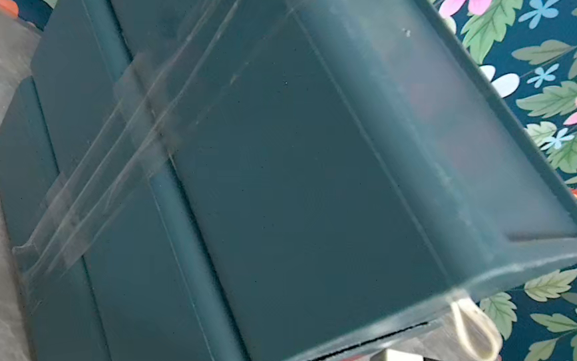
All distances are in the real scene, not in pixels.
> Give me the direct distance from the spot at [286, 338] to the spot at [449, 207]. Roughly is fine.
About 6 centimeters
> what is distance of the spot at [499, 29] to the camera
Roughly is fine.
About 59 centimeters
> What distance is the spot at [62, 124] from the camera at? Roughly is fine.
About 23 centimeters
